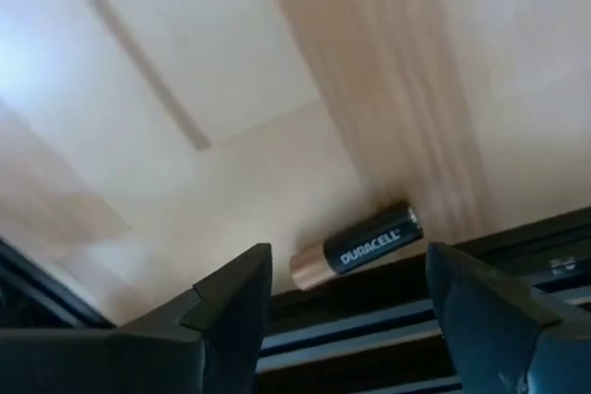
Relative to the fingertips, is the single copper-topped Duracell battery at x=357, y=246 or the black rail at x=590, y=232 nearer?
The single copper-topped Duracell battery is the nearer one.

